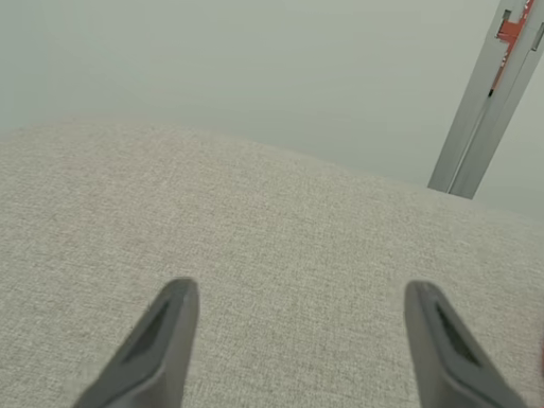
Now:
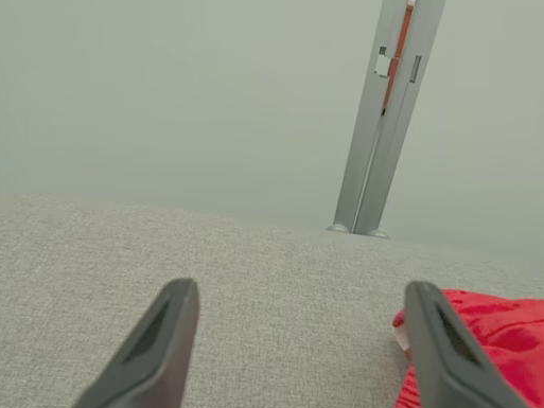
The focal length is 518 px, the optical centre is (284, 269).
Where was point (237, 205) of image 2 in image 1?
[332, 159]
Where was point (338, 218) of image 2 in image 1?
[433, 185]
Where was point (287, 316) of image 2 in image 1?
[396, 257]
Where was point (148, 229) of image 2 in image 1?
[262, 162]
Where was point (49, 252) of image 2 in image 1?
[173, 170]
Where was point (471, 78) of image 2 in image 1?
out of view
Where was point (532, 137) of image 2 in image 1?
out of view
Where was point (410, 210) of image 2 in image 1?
[510, 185]
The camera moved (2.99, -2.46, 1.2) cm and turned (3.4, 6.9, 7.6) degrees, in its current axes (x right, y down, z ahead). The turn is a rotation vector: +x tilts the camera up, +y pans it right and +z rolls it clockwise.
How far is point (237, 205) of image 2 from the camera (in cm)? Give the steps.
Match in image 1: (332, 159)
Lens distortion: small
Without the rotation = (332, 159) rotated by (-3.4, -6.9, -7.6) degrees = (257, 190)
Shift in x = 257 - 237 = 20 px
Pixels from centre = 257 - 284 = -27 px
Depth = (focal length × move right - pixels from centre × move ahead) / shift = (518 × 2.99 - (-27) × 1.2) / 20 = (1548.82 - (-32.4)) / 20 = 1581.22 / 20 = 79.1 cm
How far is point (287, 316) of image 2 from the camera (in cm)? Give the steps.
Match in image 1: (396, 257)
Lens distortion: small
Without the rotation = (396, 257) rotated by (-3.4, -6.9, -7.6) degrees = (332, 277)
Shift in x = 332 - 287 = 45 px
Pixels from centre = 332 - 284 = 48 px
Depth = (focal length × move right - pixels from centre × move ahead) / shift = (518 × 2.99 - 48 × 1.2) / 45 = (1548.82 - 57.6) / 45 = 1491.22 / 45 = 33.1 cm
